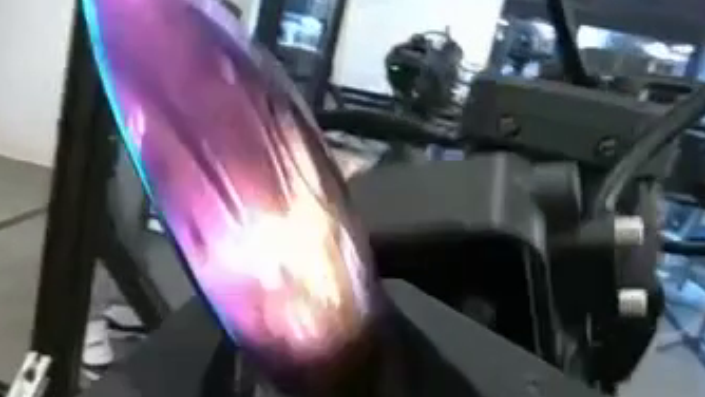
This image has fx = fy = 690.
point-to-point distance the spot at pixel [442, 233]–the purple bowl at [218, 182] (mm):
73
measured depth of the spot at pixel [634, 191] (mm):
203
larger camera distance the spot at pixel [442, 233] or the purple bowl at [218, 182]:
spot at pixel [442, 233]
